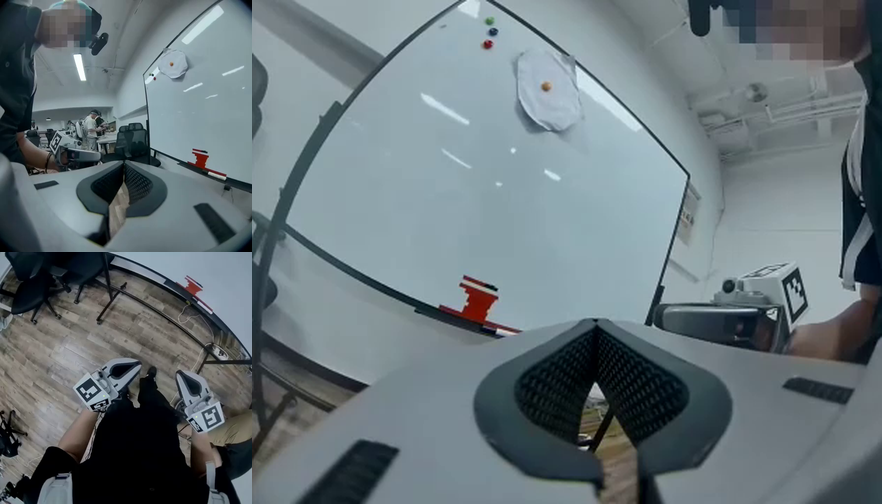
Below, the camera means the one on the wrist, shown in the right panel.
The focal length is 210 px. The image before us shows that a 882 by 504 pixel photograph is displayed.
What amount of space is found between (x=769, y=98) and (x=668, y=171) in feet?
5.94

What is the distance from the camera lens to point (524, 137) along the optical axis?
1.831 feet

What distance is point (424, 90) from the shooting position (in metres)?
0.41

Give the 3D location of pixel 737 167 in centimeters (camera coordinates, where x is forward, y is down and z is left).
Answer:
(201.7, -100.4, -214.4)

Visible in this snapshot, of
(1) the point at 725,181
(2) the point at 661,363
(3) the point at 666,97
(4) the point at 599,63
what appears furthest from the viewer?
(1) the point at 725,181

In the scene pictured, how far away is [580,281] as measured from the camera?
0.71 meters

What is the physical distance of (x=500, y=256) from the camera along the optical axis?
581 mm

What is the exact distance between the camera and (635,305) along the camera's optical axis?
838 mm

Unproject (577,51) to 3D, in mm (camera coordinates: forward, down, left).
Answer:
(995, -1288, -31)

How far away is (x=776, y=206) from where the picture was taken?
1.59m

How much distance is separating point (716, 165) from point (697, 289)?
1.51 meters

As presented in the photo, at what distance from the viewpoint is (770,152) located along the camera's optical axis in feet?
5.24

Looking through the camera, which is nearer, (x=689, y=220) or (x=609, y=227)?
(x=609, y=227)

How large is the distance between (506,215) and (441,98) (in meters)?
0.37

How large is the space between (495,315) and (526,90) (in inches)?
26.60

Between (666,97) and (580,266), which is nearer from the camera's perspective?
(580,266)

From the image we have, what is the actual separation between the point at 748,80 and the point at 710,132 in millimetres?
771

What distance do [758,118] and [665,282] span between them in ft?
6.48

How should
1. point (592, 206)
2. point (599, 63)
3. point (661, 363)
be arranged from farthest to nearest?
point (599, 63)
point (592, 206)
point (661, 363)

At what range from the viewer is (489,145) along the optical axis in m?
0.52

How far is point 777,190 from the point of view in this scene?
1.59m

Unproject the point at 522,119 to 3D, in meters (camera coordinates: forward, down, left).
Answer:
(0.547, -0.385, 0.140)

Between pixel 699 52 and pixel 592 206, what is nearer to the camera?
pixel 592 206
